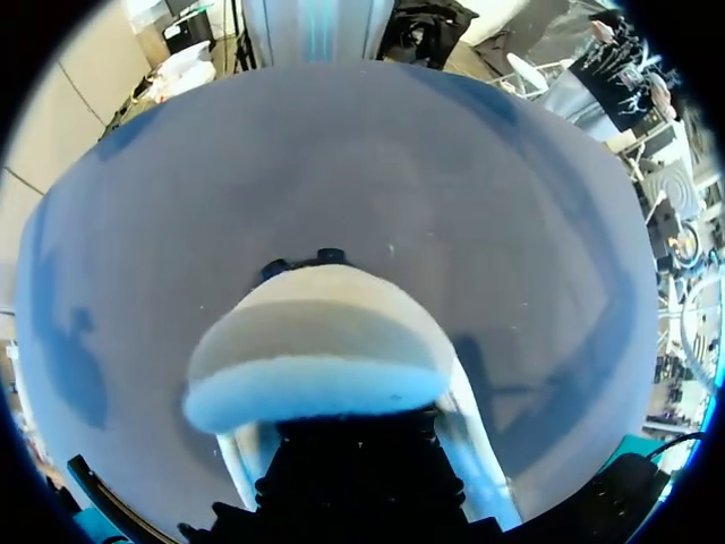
- Let me know whether the spot at pixel x=290, y=122 is farther from the camera than 70 mm.
(a) No
(b) Yes
- (b) Yes
- Let me know whether the spot at pixel x=466, y=218 is farther from the camera than 400 mm.
(a) Yes
(b) No
- (b) No
- camera to the spot at pixel x=399, y=228 distance pls
(a) 332 mm
(b) 155 mm
(c) 1525 mm
(d) 711 mm
- (b) 155 mm
- Is the spot at pixel x=409, y=247 nearer to the camera than the spot at pixel x=515, y=136, or the other way round?
(a) the spot at pixel x=515, y=136
(b) the spot at pixel x=409, y=247
- (b) the spot at pixel x=409, y=247
- If I'm looking through this camera, how far away is the spot at pixel x=467, y=169?
(a) 312 mm
(b) 94 mm
(c) 567 mm
(d) 171 mm
- (d) 171 mm
